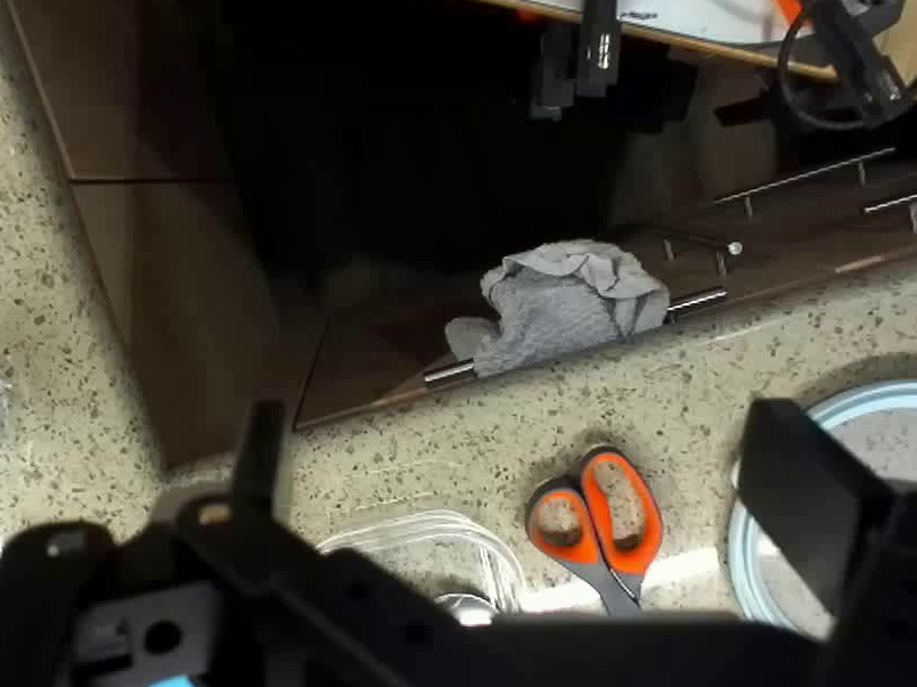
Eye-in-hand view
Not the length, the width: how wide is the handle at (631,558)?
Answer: 3.5 cm
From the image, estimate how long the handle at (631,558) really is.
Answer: 7.5 cm
